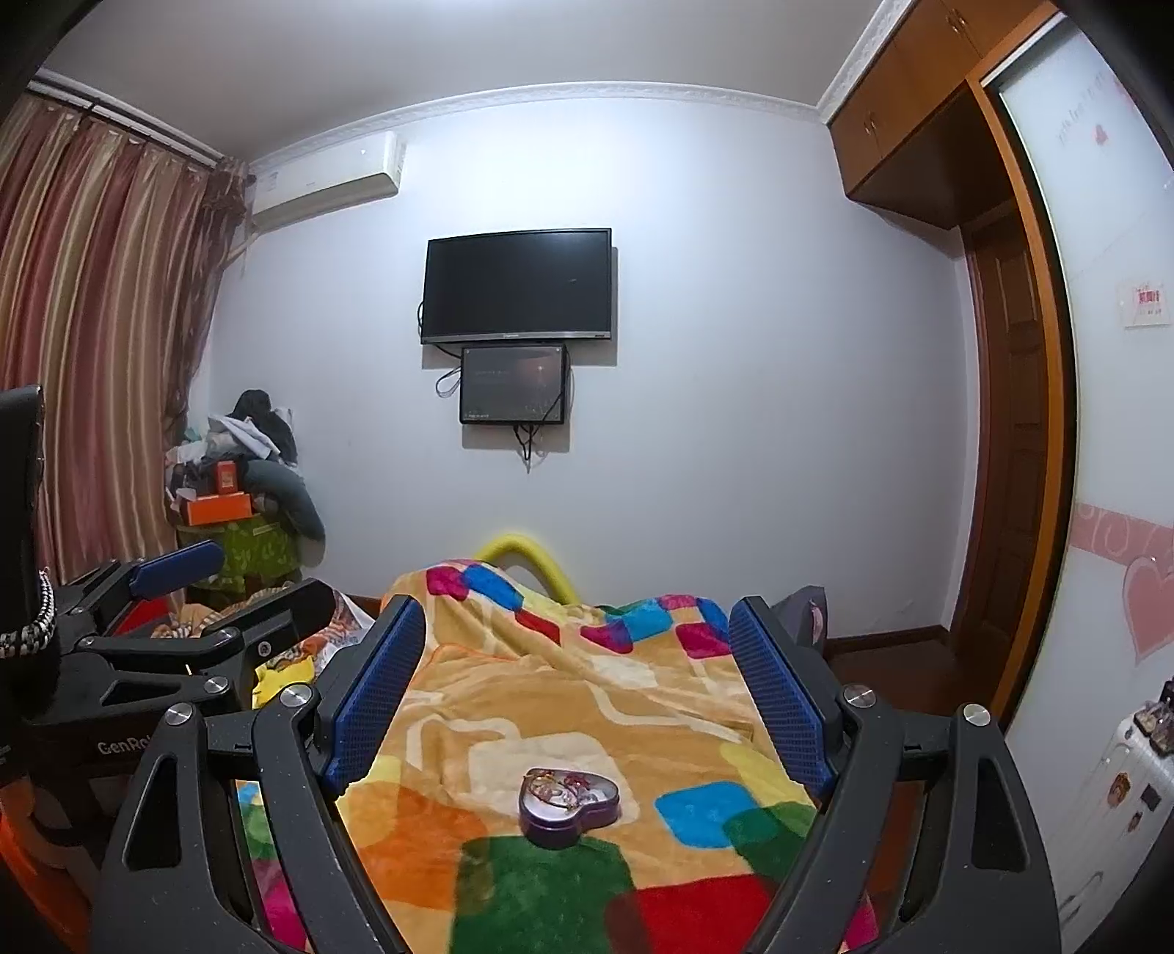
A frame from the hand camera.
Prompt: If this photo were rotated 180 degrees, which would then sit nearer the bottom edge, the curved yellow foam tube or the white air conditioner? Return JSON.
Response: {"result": "the white air conditioner"}

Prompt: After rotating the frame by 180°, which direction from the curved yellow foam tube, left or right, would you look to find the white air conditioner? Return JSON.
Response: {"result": "right"}

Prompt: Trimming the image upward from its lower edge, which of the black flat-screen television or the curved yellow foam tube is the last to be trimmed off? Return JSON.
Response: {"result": "the black flat-screen television"}

